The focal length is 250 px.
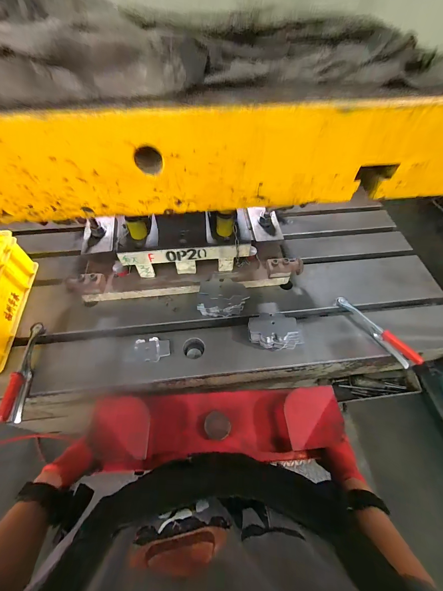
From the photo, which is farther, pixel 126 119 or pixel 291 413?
pixel 291 413

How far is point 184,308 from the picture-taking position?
65.3 cm

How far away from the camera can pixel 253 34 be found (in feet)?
0.622

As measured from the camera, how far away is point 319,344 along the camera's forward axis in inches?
23.58

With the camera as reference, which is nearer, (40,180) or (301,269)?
(40,180)

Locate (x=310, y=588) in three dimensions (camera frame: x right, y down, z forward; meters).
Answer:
(0.063, 0.205, 0.175)

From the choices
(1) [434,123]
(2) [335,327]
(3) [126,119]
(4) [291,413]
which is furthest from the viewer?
(2) [335,327]

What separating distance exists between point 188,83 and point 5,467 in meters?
2.647

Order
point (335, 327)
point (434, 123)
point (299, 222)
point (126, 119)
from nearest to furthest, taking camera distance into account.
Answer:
point (126, 119), point (434, 123), point (335, 327), point (299, 222)

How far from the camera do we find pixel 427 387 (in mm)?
1721

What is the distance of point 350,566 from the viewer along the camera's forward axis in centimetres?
19.7

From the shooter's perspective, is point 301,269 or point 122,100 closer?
point 122,100

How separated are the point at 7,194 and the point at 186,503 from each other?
337 millimetres

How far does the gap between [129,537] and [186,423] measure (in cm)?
41.0

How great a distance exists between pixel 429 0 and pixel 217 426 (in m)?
0.687

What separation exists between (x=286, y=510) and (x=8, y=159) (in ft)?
1.301

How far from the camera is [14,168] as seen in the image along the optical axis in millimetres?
201

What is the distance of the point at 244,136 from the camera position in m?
0.202

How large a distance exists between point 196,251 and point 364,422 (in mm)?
2281

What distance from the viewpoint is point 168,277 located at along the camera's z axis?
67.9 centimetres

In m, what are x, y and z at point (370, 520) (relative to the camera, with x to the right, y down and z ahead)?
(0.246, 0.371, 0.411)

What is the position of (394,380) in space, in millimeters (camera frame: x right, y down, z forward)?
(606, 297, 869)

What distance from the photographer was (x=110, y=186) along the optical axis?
0.224 meters
